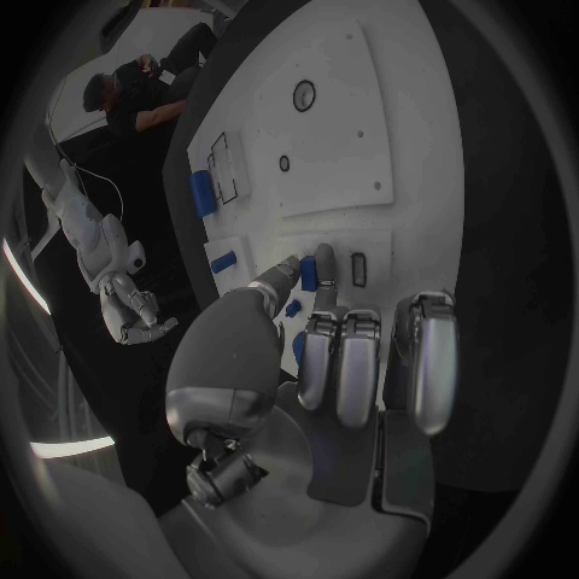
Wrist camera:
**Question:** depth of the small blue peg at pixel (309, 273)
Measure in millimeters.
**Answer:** 141 mm from the camera.

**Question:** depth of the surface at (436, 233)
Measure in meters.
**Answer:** The camera is 0.083 m from the surface at (436, 233).

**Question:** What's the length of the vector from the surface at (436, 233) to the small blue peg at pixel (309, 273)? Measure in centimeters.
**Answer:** It's about 10.3 cm.

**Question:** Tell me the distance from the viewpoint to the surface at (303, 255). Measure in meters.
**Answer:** Maybe 0.160 m.

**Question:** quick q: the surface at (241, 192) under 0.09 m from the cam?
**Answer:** No.

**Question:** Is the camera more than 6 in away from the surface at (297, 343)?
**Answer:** Yes.

